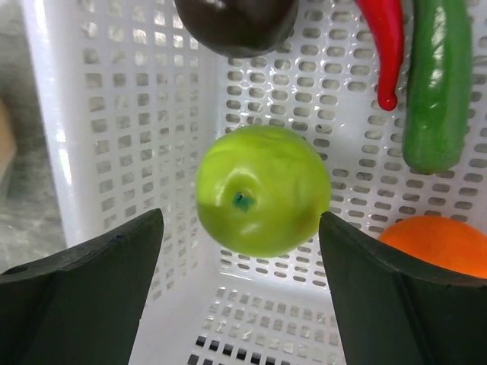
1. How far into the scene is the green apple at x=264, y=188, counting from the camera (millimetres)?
about 146 millimetres
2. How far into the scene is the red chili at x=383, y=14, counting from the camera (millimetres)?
about 150 millimetres
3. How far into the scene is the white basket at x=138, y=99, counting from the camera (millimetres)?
about 156 millimetres
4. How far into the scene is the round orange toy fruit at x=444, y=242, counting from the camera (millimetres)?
about 157 millimetres
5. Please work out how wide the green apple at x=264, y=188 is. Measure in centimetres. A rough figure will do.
about 7 centimetres
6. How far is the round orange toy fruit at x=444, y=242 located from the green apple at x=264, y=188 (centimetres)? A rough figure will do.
about 10 centimetres
